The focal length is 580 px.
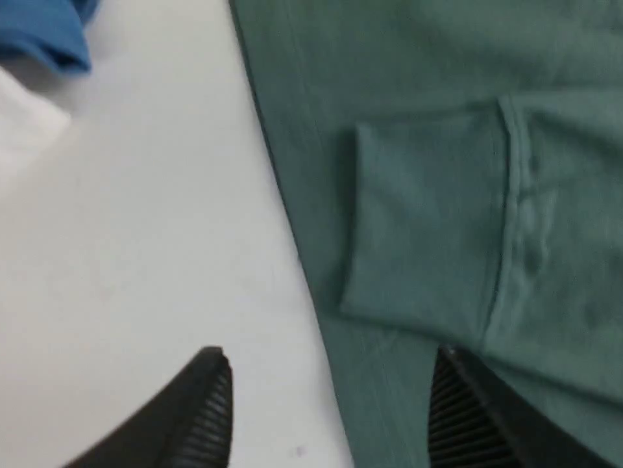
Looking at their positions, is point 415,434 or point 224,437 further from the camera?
point 415,434

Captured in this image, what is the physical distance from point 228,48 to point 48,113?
0.08 m

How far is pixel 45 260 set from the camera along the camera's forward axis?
26.1 cm

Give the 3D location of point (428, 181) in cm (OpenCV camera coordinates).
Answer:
(4.5, -2.0, 22.4)

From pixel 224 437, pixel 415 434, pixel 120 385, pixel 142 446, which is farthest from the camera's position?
pixel 120 385

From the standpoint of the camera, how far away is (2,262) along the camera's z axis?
0.874 ft

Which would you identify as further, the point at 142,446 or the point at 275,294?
the point at 275,294

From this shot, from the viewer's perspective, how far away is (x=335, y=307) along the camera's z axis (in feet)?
0.74

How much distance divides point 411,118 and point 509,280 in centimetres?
7.2

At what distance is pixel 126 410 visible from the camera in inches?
9.57

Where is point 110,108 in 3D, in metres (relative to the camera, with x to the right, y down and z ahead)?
(-0.089, -0.056, 0.264)

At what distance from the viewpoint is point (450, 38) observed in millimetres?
230

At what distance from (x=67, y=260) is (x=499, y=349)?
0.600 ft

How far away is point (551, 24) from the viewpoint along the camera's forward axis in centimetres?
22.1

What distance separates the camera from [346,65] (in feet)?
0.79

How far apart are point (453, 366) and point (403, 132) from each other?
0.464ft

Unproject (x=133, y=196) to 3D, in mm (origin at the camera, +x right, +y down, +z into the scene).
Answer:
(-77, -16, 255)

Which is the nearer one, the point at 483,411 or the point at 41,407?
the point at 483,411

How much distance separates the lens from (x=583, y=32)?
0.22 m

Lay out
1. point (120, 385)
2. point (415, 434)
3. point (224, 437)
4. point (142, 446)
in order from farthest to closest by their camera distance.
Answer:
point (120, 385)
point (415, 434)
point (224, 437)
point (142, 446)

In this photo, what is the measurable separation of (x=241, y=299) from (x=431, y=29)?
131 millimetres

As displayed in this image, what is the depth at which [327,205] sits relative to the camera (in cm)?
23.2

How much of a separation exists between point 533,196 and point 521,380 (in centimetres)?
6.6
